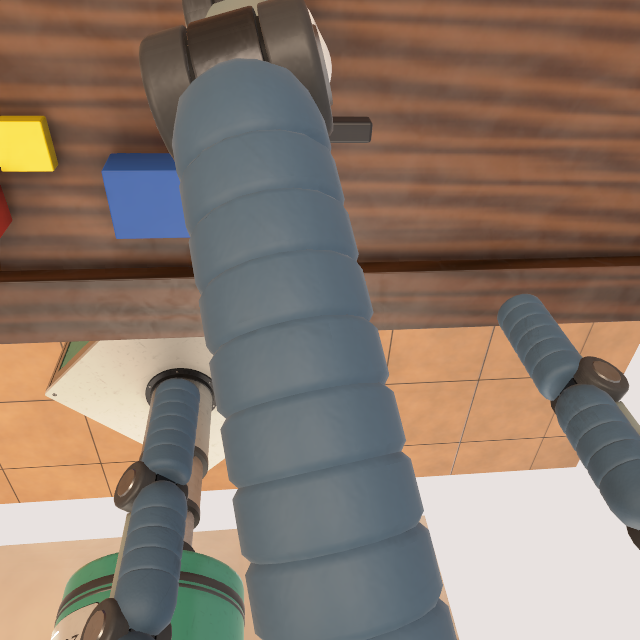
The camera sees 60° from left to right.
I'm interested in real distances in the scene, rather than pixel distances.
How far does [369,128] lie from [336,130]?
19 millimetres

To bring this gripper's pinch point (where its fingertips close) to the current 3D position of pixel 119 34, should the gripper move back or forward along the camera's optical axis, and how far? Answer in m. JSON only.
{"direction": "forward", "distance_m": 0.322}

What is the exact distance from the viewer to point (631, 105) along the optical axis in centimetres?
58.6

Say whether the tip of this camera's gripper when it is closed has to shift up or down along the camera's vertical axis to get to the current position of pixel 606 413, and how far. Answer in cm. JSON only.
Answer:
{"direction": "down", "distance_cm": 4.1}

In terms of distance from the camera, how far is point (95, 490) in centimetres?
223.9

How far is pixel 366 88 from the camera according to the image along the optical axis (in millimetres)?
548

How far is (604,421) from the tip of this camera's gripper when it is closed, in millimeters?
90

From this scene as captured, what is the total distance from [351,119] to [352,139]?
0.011 m

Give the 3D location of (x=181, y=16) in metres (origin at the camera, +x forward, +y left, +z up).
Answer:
(0.493, 0.124, 0.271)

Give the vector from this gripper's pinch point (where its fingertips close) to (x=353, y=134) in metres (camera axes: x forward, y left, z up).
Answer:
(0.133, -0.018, 0.088)

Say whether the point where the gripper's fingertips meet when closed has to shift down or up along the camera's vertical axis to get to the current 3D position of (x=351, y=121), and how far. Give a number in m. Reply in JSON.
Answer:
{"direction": "up", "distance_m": 0.094}

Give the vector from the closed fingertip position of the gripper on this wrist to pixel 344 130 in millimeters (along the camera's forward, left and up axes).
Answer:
(131, -13, 89)

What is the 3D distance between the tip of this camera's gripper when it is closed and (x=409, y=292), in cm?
51.5

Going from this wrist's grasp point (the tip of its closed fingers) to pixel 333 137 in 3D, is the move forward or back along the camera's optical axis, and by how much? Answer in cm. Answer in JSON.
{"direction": "forward", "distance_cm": 13.3}

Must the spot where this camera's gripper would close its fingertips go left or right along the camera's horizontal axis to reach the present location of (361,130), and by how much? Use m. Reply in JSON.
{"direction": "right", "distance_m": 0.022}

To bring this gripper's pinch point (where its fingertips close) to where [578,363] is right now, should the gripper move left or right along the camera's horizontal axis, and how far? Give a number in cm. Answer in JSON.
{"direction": "right", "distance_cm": 7.5}

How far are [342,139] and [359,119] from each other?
1.4cm

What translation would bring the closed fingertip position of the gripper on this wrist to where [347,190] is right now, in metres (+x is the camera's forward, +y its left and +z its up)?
(0.438, -0.030, 0.128)

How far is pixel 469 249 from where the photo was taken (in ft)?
2.226

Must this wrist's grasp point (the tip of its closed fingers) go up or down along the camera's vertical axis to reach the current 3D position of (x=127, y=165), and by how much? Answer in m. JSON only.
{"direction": "up", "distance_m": 0.135}
